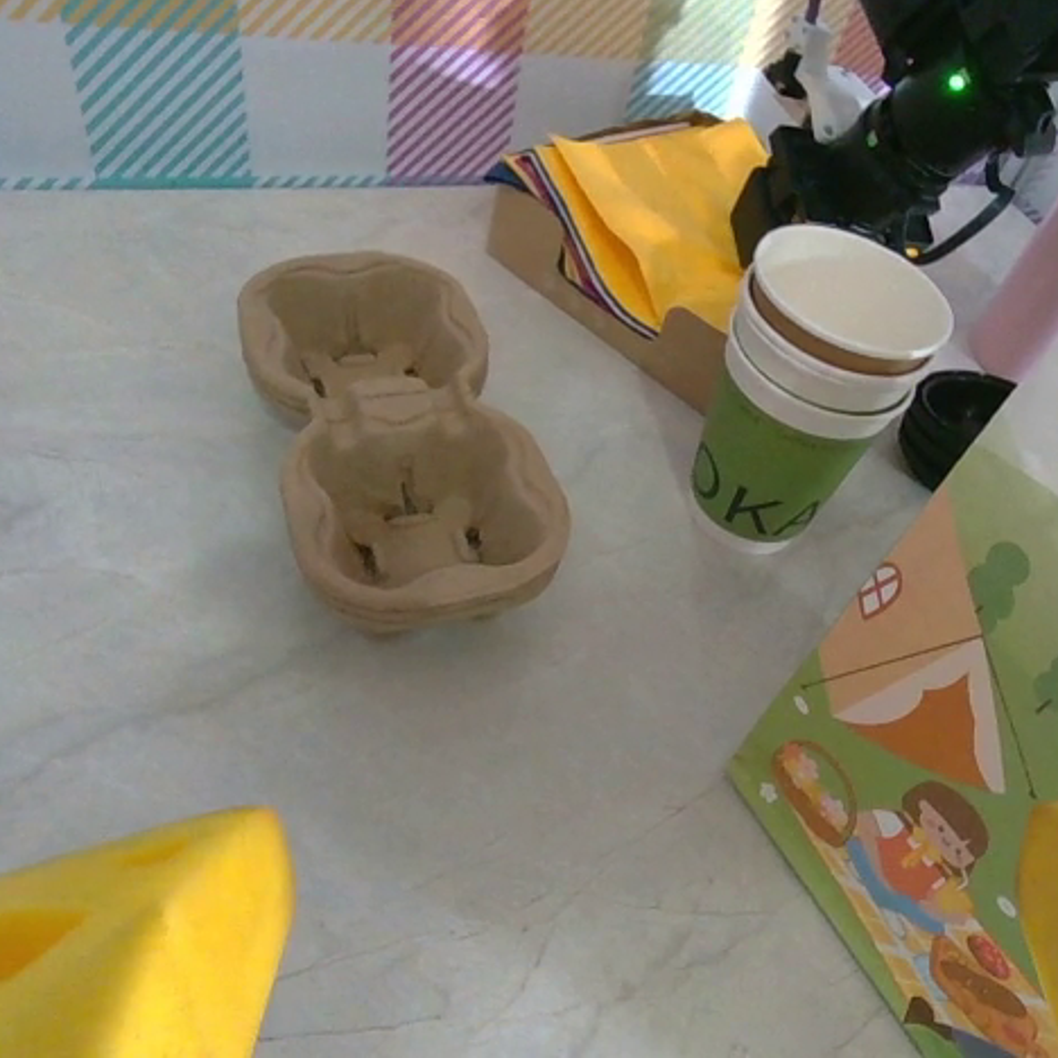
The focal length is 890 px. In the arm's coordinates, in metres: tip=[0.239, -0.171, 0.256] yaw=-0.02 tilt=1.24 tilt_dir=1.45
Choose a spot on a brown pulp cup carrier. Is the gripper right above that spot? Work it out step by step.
Brown pulp cup carrier: pixel (387, 460)
Where the gripper would land: below the picture
Error right in the picture ≈ -0.062 m
Error up in the picture ≈ 0.242 m
Picture right, in the arm's axes = (cos(yaw), sin(yaw)) = (cos(-0.02), sin(-0.02)) = (1.000, -0.020)
Picture up, in the arm's axes = (-sin(yaw), cos(yaw)) = (0.020, 1.000)
Move = error right × picture right + error up × picture up = -0.062 × (1.000, -0.020) + 0.242 × (0.020, 1.000) = (-0.057, 0.243) m
Target = tip + move = (0.239, -0.171) + (-0.057, 0.243) = (0.182, 0.072) m
Distance to move = √((-0.057)² + 0.243²) = 0.250 m
Lined up (within 0.02 m)? 0.250 ≥ 0.02, so no
